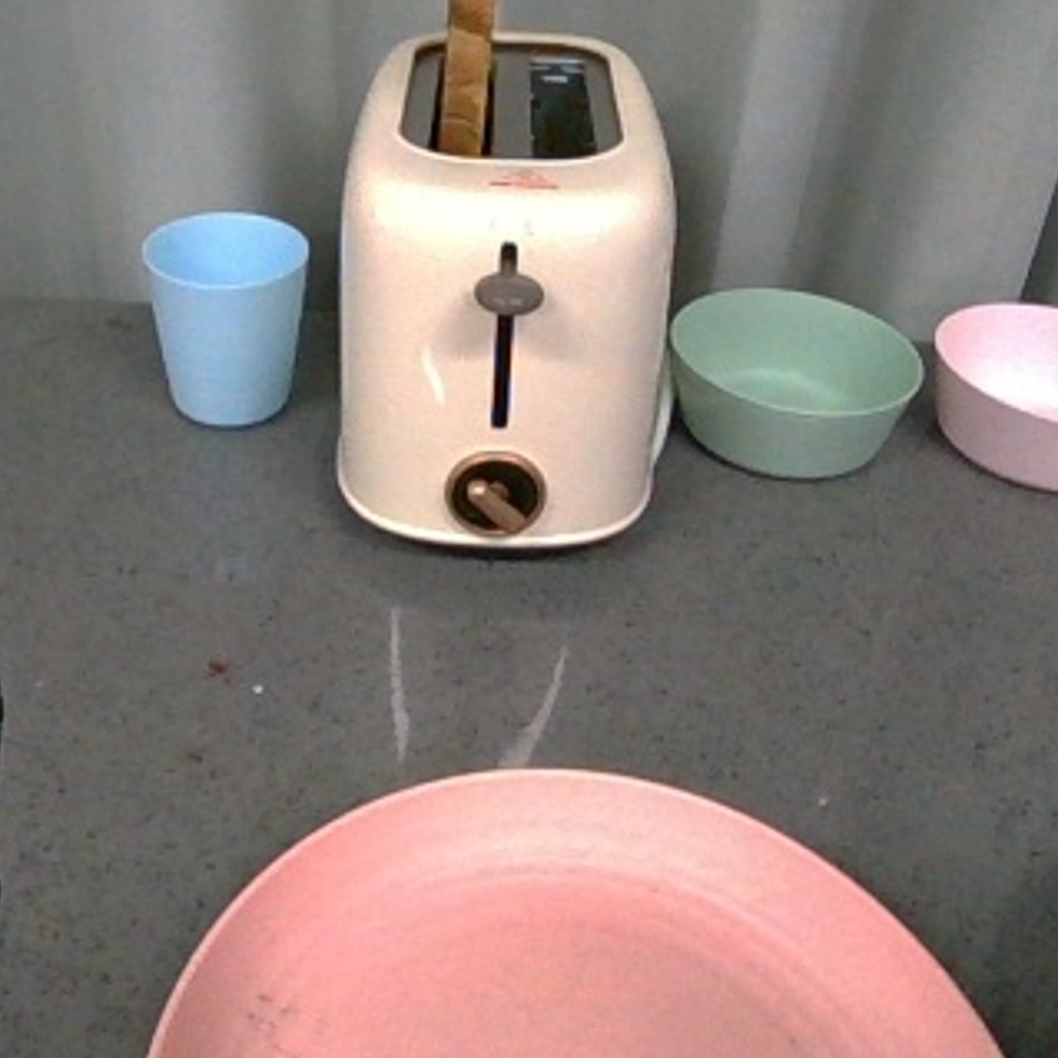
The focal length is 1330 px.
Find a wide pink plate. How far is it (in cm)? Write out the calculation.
Pixel: (505, 973)
Opposite edges: (184, 975), (946, 975)
Apparent size = 946 - 184 = 762 px
Real size ≈ 21.3 cm
Depth = focal length · real size / apparent size = 1330 · 21.3 / 762 = 37.2 cm
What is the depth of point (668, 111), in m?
0.699
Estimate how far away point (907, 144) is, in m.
0.682
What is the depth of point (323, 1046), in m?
0.373
